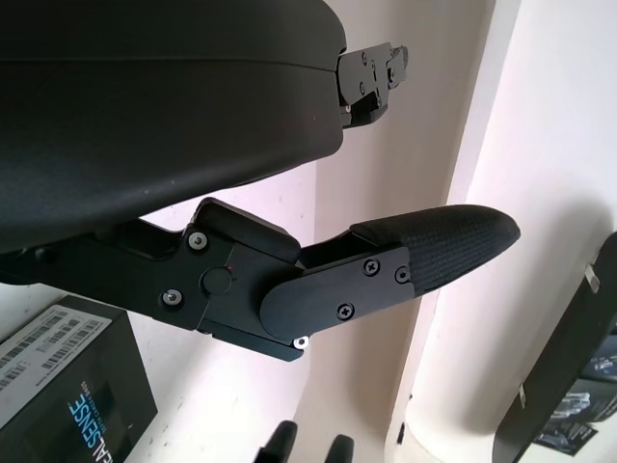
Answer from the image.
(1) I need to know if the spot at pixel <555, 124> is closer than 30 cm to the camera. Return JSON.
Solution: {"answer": false}
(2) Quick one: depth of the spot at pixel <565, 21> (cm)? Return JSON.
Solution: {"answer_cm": 34.1}
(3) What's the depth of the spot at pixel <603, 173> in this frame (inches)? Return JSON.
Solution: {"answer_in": 15.8}
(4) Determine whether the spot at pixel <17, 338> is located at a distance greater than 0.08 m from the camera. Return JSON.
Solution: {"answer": true}
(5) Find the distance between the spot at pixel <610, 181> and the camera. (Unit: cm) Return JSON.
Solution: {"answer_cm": 40.4}
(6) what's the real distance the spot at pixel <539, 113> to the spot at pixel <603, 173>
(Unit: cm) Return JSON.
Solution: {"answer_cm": 10.0}
